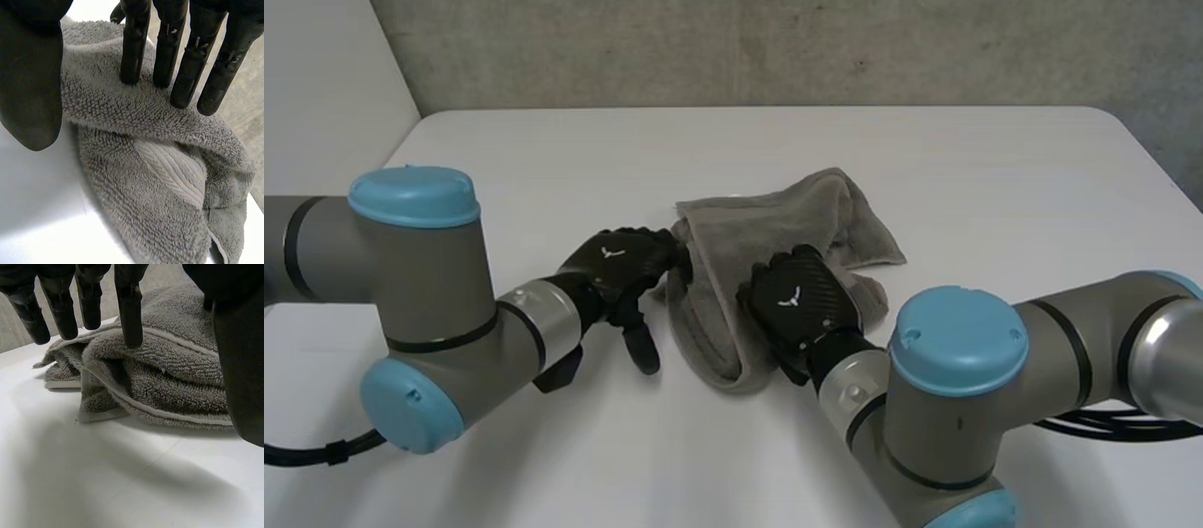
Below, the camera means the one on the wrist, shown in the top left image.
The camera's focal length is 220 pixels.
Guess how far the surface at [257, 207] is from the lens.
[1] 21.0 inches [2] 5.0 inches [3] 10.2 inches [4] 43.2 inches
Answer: 1
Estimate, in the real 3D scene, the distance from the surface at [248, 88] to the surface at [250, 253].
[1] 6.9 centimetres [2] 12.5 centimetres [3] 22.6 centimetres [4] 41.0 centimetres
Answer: 4
